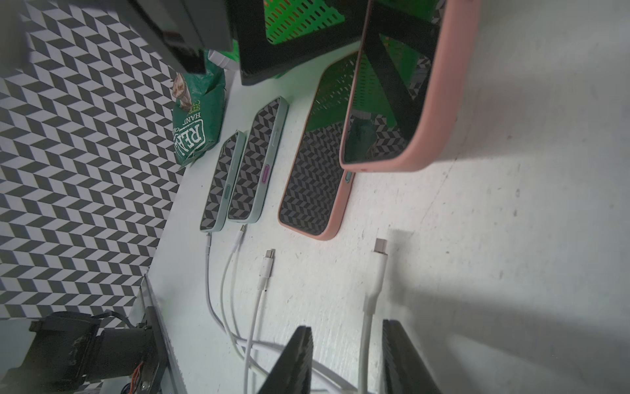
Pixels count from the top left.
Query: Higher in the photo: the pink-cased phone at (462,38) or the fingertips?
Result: the pink-cased phone at (462,38)
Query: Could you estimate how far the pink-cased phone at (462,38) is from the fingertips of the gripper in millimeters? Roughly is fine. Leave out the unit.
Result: 102
